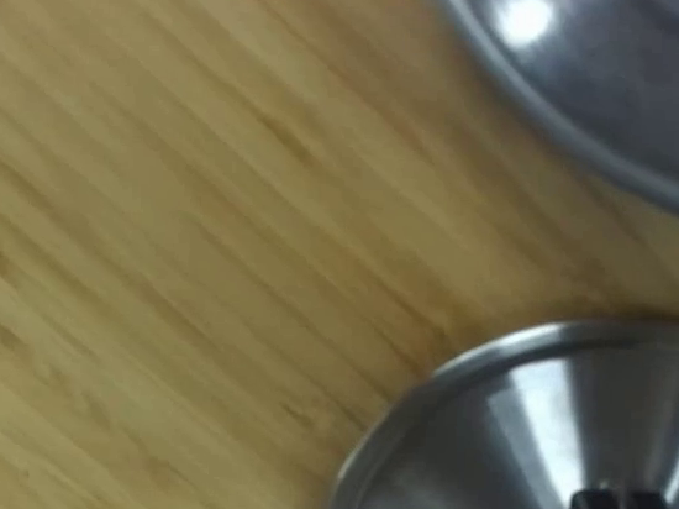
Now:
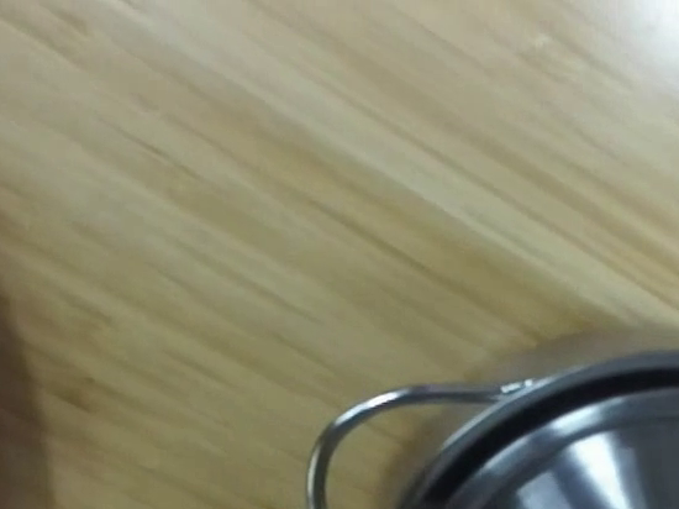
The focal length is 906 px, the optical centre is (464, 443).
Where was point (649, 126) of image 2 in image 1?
out of view
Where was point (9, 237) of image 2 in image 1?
out of view
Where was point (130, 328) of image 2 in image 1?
out of view
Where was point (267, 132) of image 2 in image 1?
out of view
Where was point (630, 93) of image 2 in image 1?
out of view
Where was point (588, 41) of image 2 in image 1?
out of view
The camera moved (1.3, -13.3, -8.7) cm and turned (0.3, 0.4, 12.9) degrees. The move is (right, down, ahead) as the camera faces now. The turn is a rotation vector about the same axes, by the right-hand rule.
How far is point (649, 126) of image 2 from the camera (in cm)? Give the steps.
Same point in image 1: out of view, so can't triangulate
Estimated depth: about 19.4 cm
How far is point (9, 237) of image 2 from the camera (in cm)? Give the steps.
Same point in image 1: out of view, so can't triangulate
Estimated depth: about 20.0 cm
